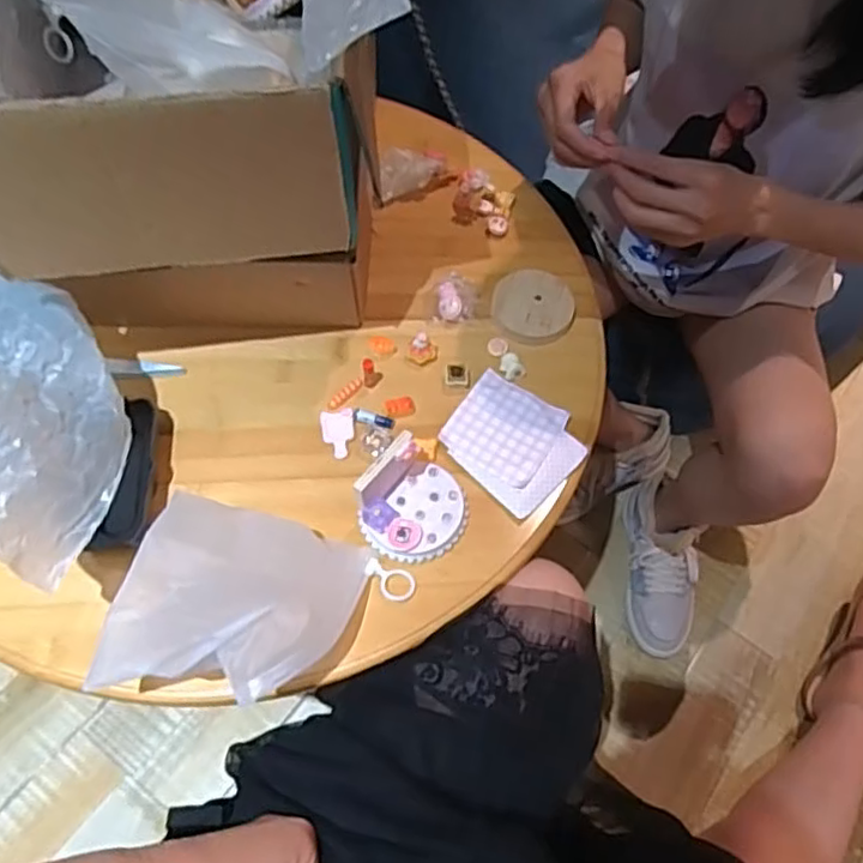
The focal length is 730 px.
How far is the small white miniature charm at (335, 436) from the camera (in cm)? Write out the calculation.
Opposite edges: (341, 408), (341, 460)
Physical size ≈ 4.0 cm
Size in the image = 460 − 408 = 52 px
Depth = focal length × physical size ÷ size in the image = 730 × 4.0 ÷ 52 = 56.2 cm
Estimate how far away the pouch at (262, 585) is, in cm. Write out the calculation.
Opposite edges: (84, 688), (401, 572)
Physical size ≈ 21.9 cm
Size in the image = √((401 − 84)² + (688 − 572)²) = 338 px
Depth = focal length × physical size ÷ size in the image = 730 × 21.9 ÷ 338 = 47.3 cm
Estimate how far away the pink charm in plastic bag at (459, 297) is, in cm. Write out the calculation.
Opposite edges: (455, 272), (455, 322)
Physical size ≈ 4.3 cm
Size in the image = 322 − 272 = 50 px
Depth = focal length × physical size ÷ size in the image = 730 × 4.3 ÷ 50 = 62.8 cm
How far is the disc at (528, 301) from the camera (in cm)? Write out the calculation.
Opposite edges: (490, 306), (575, 306)
Physical size ≈ 7.3 cm
Size in the image = 575 − 490 = 85 px
Depth = focal length × physical size ÷ size in the image = 730 × 7.3 ÷ 85 = 62.7 cm
